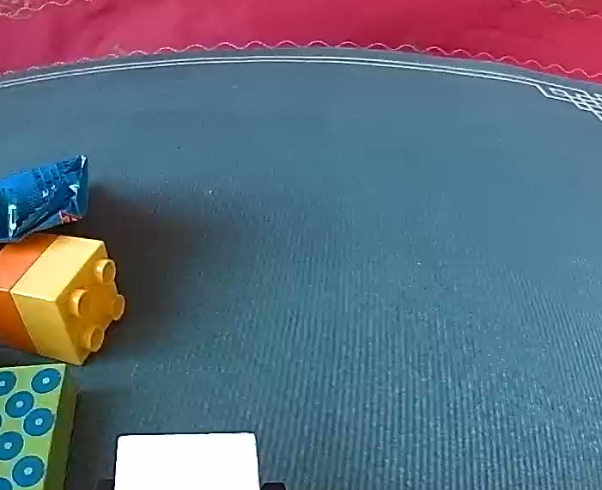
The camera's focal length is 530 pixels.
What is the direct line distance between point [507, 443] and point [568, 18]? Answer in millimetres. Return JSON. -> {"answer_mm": 575}
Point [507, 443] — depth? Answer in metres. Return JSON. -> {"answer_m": 0.146}
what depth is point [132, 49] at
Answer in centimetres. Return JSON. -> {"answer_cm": 54.2}
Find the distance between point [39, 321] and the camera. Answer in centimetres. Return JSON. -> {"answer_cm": 15.4}
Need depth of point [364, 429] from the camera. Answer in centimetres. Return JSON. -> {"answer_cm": 14.9}
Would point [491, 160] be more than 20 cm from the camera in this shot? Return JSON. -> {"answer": true}
